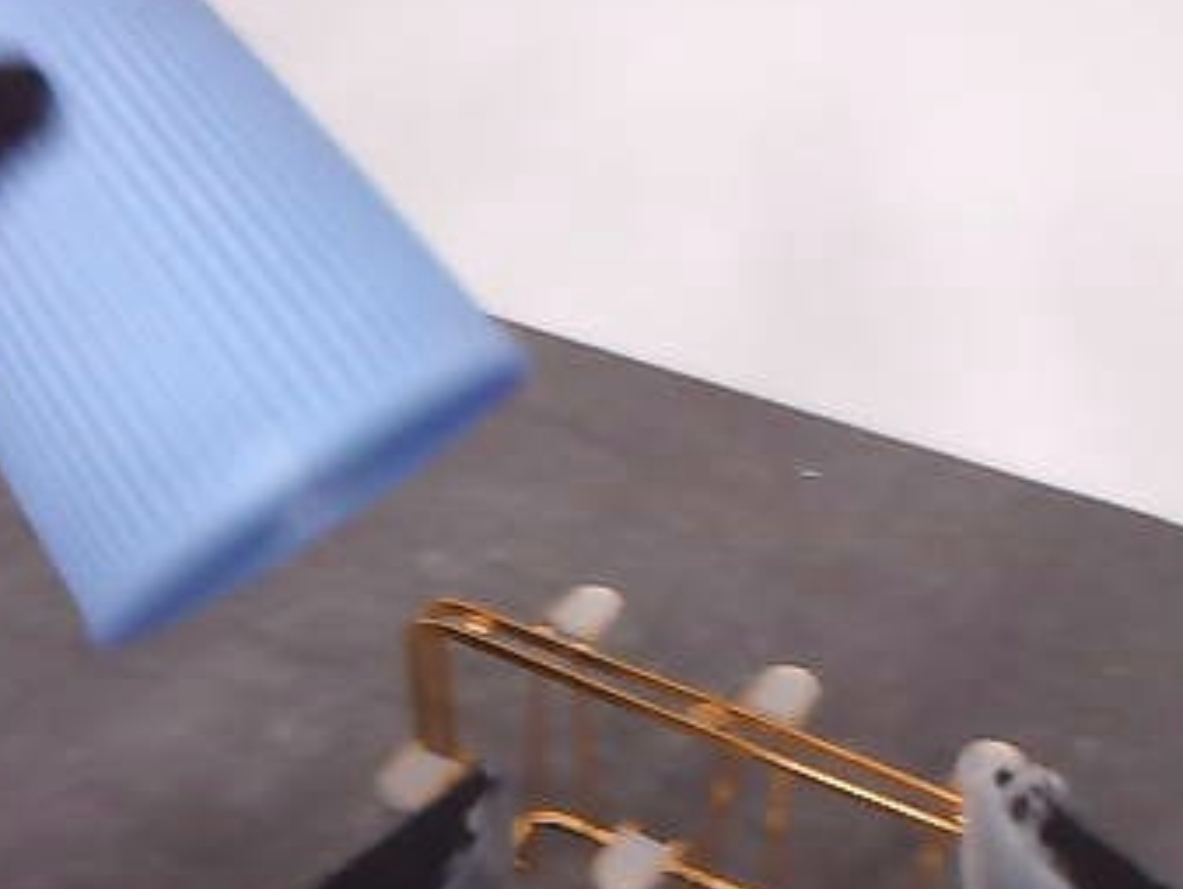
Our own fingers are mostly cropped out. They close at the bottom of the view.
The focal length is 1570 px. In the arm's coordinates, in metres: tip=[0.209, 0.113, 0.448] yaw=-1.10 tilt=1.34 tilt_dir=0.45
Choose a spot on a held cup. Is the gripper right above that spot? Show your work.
Held cup: at (138, 232)
Spot straight below the gripper: below the picture
Gap right in the picture ~ -0.088 m
Gap up in the picture ~ 0.118 m
Picture right, in the arm's axes = (cos(yaw), sin(yaw)) = (cos(-1.10), sin(-1.10)) = (0.454, -0.891)
Picture up, in the arm's axes = (-sin(yaw), cos(yaw)) = (0.891, 0.454)
Move = gap right * picture right + gap up * picture up = -0.088 * (0.454, -0.891) + 0.118 * (0.891, 0.454) = (0.065, 0.132) m
New position = tip + move = (0.209, 0.113) + (0.065, 0.132) = (0.274, 0.245) m
Distance to move = sqrt(0.065**2 + 0.132**2) = 0.147 m
Lined up (within 0.02 m)? 0.147 >= 0.02, so no
